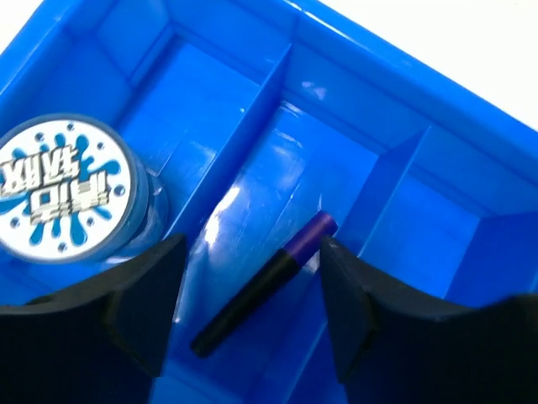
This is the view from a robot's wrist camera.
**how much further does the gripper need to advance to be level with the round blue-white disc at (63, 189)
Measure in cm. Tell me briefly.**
0.7 cm or so.

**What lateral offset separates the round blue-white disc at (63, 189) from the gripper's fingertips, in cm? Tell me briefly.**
Something like 7.6 cm left.

